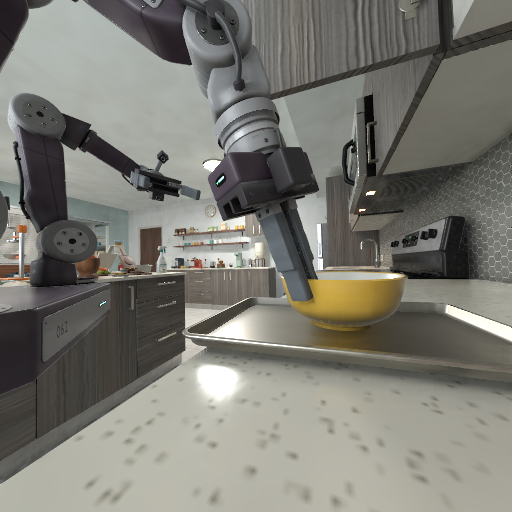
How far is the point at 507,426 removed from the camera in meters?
0.107

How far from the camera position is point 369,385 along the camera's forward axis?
5.68 inches

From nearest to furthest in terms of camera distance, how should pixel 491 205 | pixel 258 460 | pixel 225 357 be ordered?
pixel 258 460
pixel 225 357
pixel 491 205

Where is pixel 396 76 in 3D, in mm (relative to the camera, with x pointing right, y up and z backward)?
(401, 513, -596)

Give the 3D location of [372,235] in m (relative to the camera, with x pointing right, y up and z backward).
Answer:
(1.475, 0.260, -2.645)

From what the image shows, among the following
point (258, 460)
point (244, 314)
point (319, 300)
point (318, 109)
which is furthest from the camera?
point (318, 109)

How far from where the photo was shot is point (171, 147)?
2865 millimetres

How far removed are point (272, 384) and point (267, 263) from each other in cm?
442.1

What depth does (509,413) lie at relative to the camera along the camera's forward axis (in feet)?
0.379

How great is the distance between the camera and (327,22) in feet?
1.380

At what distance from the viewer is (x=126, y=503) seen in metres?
0.076

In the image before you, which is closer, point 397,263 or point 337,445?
point 337,445

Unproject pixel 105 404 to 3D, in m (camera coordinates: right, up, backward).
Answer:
(-1.033, -1.019, -1.433)

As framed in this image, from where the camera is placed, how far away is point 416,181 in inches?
40.17

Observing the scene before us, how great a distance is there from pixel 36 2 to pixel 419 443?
20.16 inches

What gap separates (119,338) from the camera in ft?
4.884

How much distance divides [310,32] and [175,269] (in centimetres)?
485.1

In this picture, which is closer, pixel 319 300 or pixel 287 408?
pixel 287 408

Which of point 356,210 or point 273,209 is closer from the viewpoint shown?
point 273,209

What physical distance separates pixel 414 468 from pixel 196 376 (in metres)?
0.134

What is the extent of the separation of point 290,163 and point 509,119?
805 millimetres

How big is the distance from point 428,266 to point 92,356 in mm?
1971

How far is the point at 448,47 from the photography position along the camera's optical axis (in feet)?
1.205
